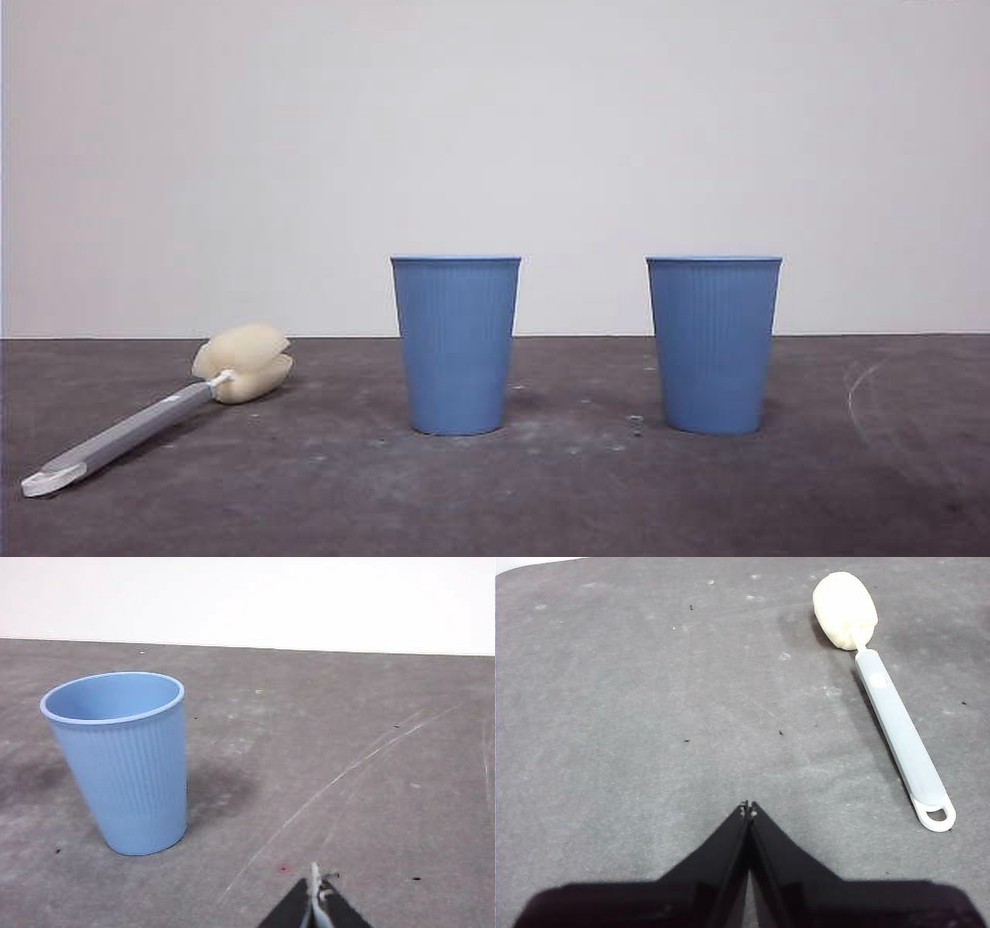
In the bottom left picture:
* **camera depth of the cup @ (127, 760):** 11 inches
* **the cup @ (127, 760) major axis length:** 5 inches
